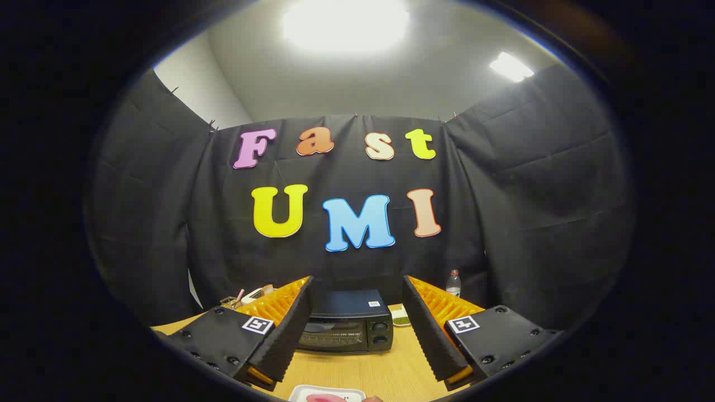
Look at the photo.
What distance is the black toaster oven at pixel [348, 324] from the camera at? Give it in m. 0.358 metres
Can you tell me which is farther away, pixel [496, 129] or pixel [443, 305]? pixel [496, 129]
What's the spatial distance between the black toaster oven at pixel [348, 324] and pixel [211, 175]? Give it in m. 1.258 metres
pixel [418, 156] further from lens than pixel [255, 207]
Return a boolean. true
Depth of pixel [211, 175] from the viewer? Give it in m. 0.900 metres
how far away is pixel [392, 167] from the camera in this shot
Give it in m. 1.065 metres
